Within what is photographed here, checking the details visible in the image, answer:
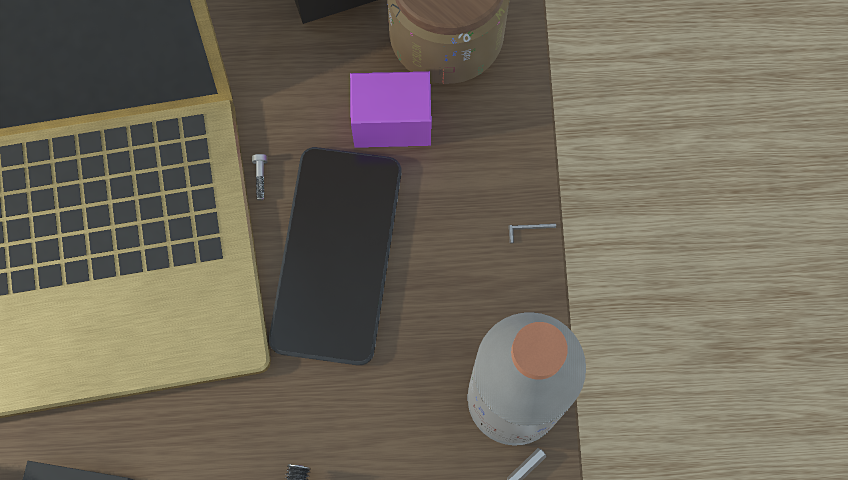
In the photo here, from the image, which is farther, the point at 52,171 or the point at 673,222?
the point at 673,222

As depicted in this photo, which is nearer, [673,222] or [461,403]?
[461,403]

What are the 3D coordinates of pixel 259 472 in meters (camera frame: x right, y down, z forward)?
(-0.113, 0.160, 0.843)

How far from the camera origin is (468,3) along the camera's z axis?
2.726 feet

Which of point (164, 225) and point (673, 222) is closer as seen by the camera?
point (164, 225)

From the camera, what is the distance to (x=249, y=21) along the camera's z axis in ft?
3.060

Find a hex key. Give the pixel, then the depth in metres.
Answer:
[527, 227], 0.887 metres

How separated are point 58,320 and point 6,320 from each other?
0.119 feet

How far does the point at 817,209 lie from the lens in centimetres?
185.3

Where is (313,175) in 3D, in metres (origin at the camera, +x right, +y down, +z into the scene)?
(-0.080, -0.047, 0.891)

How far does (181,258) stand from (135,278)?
3.5 centimetres

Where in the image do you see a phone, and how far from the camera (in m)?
(336, 256), 0.875 m

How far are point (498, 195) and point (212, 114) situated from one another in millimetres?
218

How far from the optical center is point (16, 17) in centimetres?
80.0

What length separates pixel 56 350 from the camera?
0.853 meters

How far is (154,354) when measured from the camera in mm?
852

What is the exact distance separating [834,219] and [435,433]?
1.182m

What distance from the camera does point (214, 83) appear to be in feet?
2.903

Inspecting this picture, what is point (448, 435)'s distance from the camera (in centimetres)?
85.0
